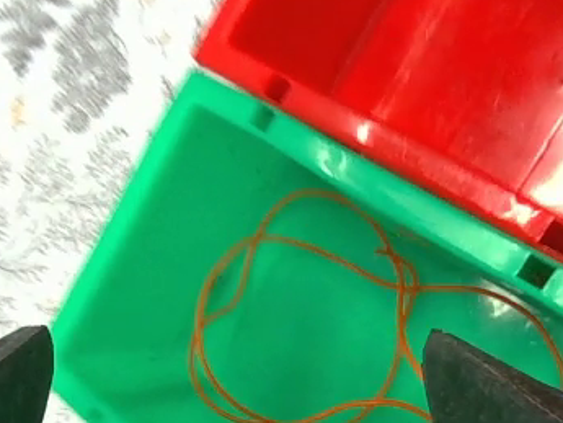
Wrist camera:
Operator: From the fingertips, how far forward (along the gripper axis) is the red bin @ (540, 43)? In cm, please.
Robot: 12.9 cm
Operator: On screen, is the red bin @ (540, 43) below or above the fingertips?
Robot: Above
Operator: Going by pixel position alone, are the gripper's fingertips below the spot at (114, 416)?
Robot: No
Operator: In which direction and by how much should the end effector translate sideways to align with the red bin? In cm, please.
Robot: Right by 10.8 cm
